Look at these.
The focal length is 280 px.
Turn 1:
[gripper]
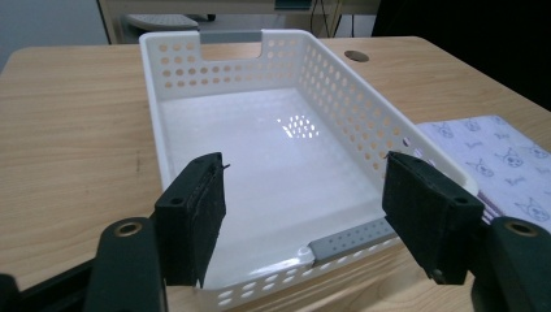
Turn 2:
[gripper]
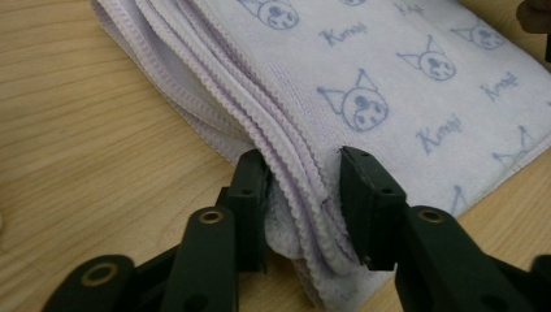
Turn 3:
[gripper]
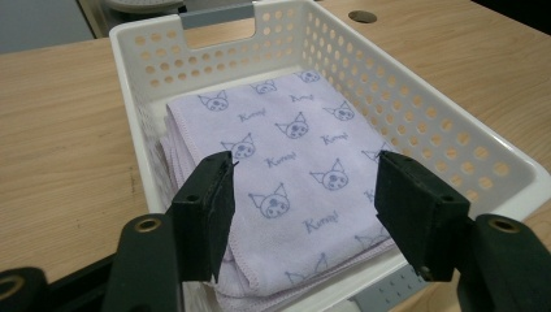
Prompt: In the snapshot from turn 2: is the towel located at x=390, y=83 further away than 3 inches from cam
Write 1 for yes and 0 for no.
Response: 1

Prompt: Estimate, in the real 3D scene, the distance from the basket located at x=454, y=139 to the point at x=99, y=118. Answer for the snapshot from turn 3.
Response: ~12.9 inches

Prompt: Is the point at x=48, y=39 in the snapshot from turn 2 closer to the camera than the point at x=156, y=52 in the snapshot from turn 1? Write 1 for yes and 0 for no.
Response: 1

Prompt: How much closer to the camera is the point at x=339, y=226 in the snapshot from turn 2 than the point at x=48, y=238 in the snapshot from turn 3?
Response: 4.9 inches

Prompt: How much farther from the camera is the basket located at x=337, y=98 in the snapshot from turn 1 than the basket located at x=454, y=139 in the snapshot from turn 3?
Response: 5.0 inches

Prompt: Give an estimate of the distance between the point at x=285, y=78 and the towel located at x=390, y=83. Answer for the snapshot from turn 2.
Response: ~1.6 inches

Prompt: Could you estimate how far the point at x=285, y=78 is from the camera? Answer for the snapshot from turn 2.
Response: ~3.8 inches

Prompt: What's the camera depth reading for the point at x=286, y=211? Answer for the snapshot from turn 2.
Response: ~3.2 inches

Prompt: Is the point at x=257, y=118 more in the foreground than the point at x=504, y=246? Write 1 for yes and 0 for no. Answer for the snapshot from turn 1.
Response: 0

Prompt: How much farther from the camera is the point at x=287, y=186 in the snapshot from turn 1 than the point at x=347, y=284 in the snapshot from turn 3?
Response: 3.5 inches

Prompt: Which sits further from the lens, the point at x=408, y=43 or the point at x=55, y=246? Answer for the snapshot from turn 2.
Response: the point at x=408, y=43

